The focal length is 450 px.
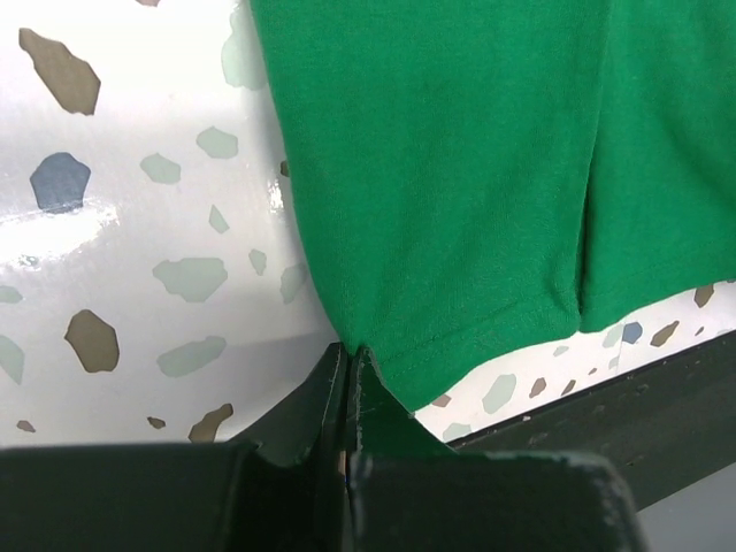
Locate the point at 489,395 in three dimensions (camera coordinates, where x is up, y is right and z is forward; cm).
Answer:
(-5.1, 5.1, 19.9)

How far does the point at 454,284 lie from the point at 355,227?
46 mm

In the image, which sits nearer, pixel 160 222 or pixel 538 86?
pixel 160 222

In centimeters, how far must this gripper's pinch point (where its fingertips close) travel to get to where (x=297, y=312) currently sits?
2.2

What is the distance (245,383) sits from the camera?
0.494 feet

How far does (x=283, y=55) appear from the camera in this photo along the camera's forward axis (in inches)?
4.50

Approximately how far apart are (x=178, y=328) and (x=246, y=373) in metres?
0.03

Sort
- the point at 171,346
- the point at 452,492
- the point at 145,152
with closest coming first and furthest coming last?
the point at 452,492
the point at 145,152
the point at 171,346

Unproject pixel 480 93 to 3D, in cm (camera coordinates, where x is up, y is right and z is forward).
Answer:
(5.8, 3.3, 14.0)

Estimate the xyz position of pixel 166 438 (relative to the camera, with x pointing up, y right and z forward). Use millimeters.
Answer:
(-53, -69, 147)

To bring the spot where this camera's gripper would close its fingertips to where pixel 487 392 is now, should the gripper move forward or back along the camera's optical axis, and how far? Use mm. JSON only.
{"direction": "forward", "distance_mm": 49}

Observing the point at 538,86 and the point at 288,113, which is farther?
the point at 538,86

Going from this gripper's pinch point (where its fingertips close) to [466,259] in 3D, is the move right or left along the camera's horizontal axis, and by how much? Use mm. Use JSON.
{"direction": "right", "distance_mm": 41}

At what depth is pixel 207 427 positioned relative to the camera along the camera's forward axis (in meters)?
0.15

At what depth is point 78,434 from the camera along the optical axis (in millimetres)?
136

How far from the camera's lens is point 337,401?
0.309 feet

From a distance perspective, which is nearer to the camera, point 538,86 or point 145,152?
point 145,152

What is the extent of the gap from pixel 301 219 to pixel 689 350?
0.767 feet

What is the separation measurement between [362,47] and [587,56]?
3.08 inches

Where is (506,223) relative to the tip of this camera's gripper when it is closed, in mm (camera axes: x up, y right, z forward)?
(45, 55, 13)

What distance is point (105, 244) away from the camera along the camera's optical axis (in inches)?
4.70

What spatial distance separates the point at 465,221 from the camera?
0.510ft

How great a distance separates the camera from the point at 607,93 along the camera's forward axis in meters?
0.16

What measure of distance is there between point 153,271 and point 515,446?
178mm

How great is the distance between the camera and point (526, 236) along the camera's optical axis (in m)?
0.17

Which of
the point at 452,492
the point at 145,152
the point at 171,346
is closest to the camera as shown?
the point at 452,492

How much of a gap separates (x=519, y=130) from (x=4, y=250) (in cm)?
15.3
